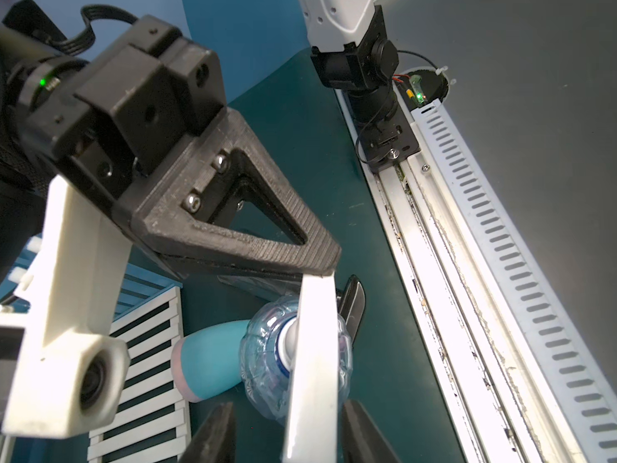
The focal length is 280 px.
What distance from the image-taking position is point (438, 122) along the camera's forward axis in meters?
0.404

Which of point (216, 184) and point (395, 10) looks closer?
point (216, 184)

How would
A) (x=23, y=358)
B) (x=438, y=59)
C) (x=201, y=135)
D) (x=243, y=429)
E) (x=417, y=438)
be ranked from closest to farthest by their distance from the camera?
(x=23, y=358), (x=201, y=135), (x=417, y=438), (x=243, y=429), (x=438, y=59)

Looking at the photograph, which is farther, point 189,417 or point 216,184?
point 189,417

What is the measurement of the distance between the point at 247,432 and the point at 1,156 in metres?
0.365

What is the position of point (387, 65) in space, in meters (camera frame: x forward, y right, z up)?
(0.351, 0.094, 0.186)

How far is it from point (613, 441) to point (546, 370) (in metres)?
0.058

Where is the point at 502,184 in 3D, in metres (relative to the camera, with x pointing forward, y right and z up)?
(0.345, 0.225, 0.050)

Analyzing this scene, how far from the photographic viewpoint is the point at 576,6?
39.6cm

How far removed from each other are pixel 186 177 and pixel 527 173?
0.380 m

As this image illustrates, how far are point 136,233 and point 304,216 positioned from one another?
0.065m

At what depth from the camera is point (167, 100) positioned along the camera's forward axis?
0.099m

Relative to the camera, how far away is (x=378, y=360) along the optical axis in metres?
0.325

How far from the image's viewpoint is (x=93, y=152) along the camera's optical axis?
8.7 centimetres

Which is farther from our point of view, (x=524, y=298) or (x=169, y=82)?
(x=524, y=298)

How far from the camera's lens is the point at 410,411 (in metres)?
0.297

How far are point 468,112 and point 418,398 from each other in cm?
34.1

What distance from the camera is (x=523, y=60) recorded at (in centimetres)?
39.5

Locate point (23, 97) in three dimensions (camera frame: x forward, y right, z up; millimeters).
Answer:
(105, -114, 50)

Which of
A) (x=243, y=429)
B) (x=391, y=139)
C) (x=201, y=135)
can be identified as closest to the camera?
(x=201, y=135)

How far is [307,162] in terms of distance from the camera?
1.549 ft

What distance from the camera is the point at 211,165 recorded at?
0.110 metres
